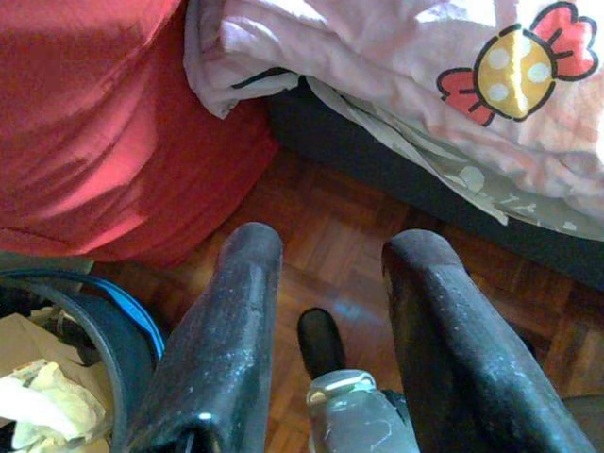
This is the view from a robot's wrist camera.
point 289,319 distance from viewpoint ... 70.8 centimetres
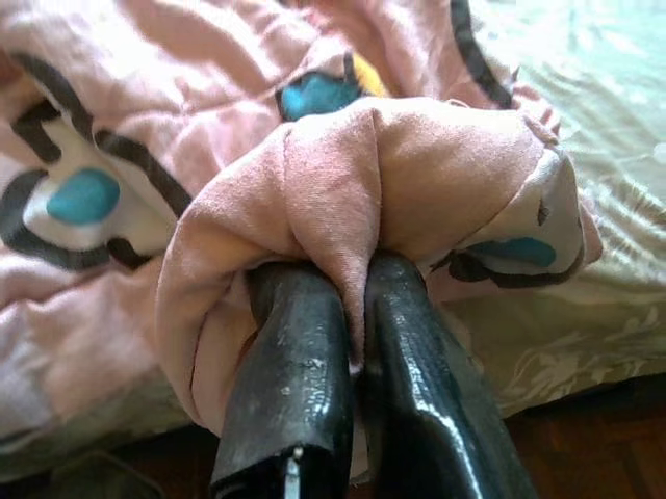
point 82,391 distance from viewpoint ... 17.6 centimetres
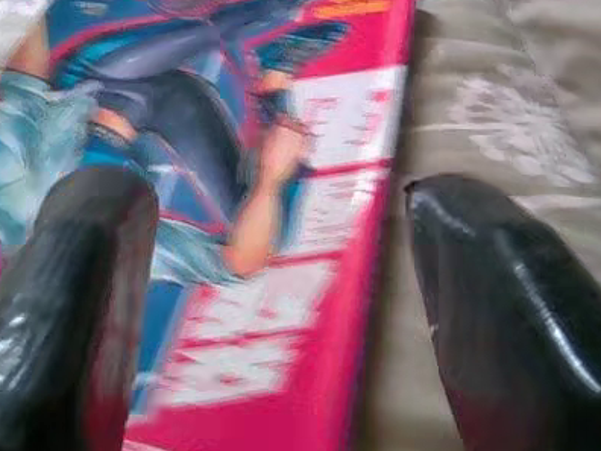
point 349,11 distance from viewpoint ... 24.8 centimetres
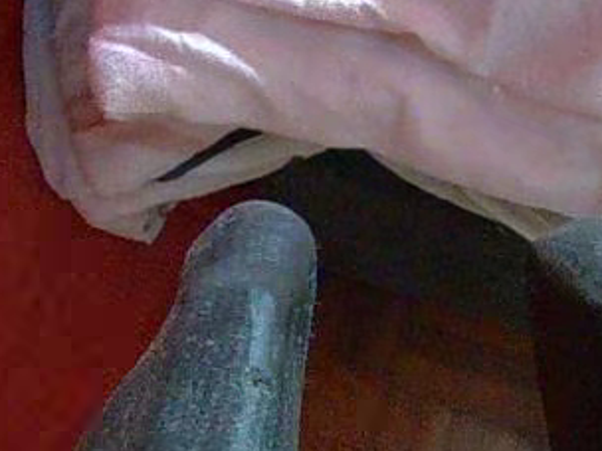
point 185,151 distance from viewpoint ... 34.2 centimetres
